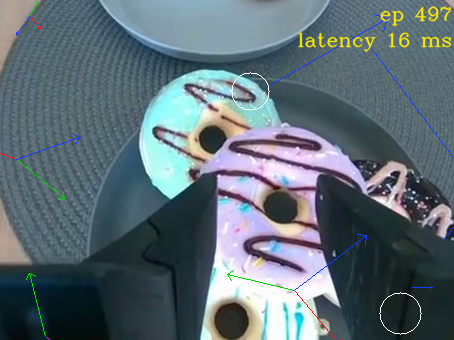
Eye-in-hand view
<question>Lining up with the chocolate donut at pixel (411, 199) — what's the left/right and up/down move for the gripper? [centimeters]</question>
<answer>About 8 centimetres right and 4 centimetres down.</answer>
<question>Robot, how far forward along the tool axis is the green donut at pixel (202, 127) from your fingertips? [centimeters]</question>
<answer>Roughly 10 centimetres ahead of the tips.</answer>
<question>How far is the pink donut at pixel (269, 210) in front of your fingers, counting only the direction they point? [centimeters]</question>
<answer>Something like 5 centimetres.</answer>
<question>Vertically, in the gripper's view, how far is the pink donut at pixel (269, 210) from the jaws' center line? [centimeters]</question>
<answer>Jog 3 centimetres down.</answer>
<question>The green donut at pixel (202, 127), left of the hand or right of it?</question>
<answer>Looks like left.</answer>
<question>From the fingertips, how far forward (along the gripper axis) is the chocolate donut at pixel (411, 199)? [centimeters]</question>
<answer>7 centimetres in the pointing direction.</answer>
